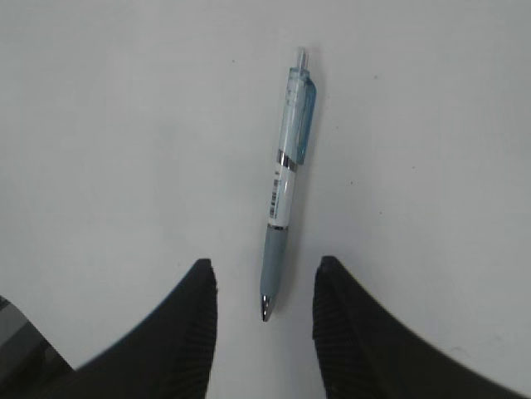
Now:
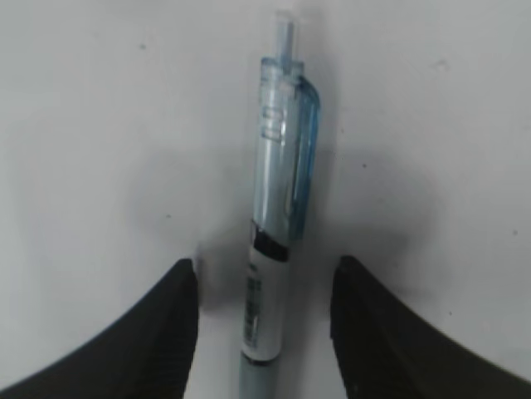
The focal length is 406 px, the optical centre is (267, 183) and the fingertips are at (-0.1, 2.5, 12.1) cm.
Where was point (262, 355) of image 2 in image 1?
[279, 223]
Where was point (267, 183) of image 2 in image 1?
[288, 127]
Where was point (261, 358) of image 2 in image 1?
[279, 225]
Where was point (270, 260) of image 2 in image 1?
[286, 169]
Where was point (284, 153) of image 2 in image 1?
[297, 113]
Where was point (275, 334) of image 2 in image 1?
[287, 212]
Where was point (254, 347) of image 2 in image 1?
[275, 218]
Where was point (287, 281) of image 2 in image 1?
[294, 183]
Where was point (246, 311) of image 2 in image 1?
[272, 198]
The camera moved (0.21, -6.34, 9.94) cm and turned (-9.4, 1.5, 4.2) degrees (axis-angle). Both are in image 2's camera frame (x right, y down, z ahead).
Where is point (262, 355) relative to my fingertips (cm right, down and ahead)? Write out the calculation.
In image 1: (279, 223)
Lens distortion: small
With the camera's turn undone = (279, 223) rotated by (9.4, -1.5, -4.2) degrees = (269, 156)
Shift in y = 156 - 355 = -199 px
Pixels from centre = 156 - 183 = -27 px
Depth = (focal length * move down - pixels from centre * move ahead) / shift = (406 * (-6.34) - (-27) * 9.94) / (-199) = (-2574.04 - (-268.38)) / (-199) = -2305.66 / (-199) = 11.6 cm
Right of the camera = (x - centre x) * depth / focal length = (262 - 267) * 11.6 / 406 = -0.1 cm
Down from the camera = (y - centre y) * depth / focal length = (355 - 183) * 11.6 / 406 = 4.9 cm
Offset = (right, down, depth) - fingertips = (-0.1, 4.9, 11.6) - (-0.1, 2.5, 12.1) = (0.0, 2.4, -0.5) cm
If I closed now, would that point be between the fingertips? no
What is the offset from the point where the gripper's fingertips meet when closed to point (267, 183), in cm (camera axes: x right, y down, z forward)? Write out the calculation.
In image 1: (288, 127)
Lens distortion: small
With the camera's turn undone = (288, 127) rotated by (9.4, -1.5, -4.2) degrees = (271, 56)
Shift in y = 56 - 183 = -127 px
Pixels from centre = 56 - 183 = -127 px
Depth = (focal length * move down - pixels from centre * move ahead) / shift = (406 * (-6.34) - (-127) * 9.94) / (-127) = (-2574.04 - (-1262.38)) / (-127) = -1311.66 / (-127) = 10.3 cm
Right of the camera = (x - centre x) * depth / focal length = (267 - 267) * 10.3 / 406 = 0.0 cm
Down from the camera = (y - centre y) * depth / focal length = (183 - 183) * 10.3 / 406 = 0.0 cm
Offset = (right, down, depth) - fingertips = (0.0, 0.0, 10.3) - (-0.1, 2.5, 12.1) = (0.1, -2.5, -1.8) cm
If I closed now, would that point be between the fingertips? no
